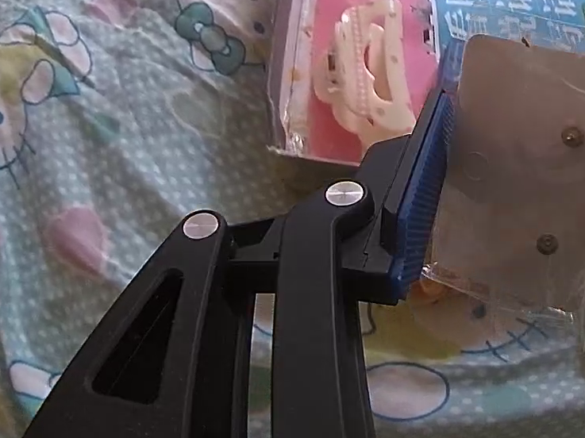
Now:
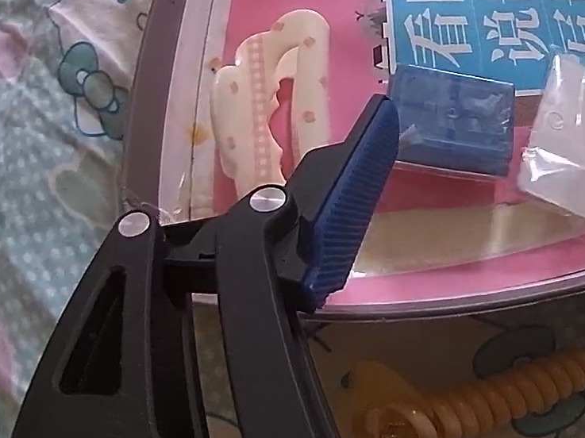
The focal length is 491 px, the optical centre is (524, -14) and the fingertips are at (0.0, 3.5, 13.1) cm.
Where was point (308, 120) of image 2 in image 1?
[393, 60]
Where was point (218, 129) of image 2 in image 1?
[313, 73]
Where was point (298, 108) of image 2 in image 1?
[385, 54]
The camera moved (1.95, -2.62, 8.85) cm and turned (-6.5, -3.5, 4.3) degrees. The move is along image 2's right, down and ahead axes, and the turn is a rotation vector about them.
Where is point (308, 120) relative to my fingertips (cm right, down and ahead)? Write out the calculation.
Same point in image 1: (393, 60)
Lens distortion: too large to triangulate
Estimated depth ≈ 13.0 cm
Right of the camera ≈ -6.3 cm
Down from the camera ≈ 3.9 cm
From the fingertips = (right, down, depth) − fingertips = (-6.3, 3.9, 13.0) − (0.0, 3.5, 13.1) = (-6.3, 0.4, -0.1) cm
Between the fingers? no
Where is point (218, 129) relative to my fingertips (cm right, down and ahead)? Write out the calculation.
Same point in image 1: (313, 73)
Lens distortion: too large to triangulate
Estimated depth ≈ 11.4 cm
Right of the camera ≈ -8.6 cm
Down from the camera ≈ 4.0 cm
From the fingertips = (right, down, depth) − fingertips = (-8.6, 4.0, 11.4) − (0.0, 3.5, 13.1) = (-8.6, 0.5, -1.7) cm
Between the fingers? no
